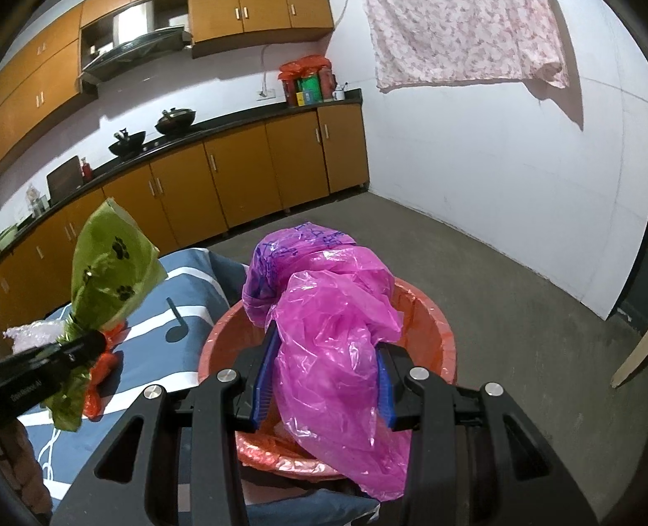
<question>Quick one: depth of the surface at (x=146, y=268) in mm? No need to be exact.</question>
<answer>approx. 128mm</answer>
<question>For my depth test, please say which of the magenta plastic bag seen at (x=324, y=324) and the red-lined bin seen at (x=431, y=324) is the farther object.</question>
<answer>the red-lined bin</answer>
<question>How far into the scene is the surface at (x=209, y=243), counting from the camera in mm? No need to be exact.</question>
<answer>approx. 1684mm</answer>
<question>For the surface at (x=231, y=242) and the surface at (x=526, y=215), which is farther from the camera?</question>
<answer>the surface at (x=231, y=242)</answer>
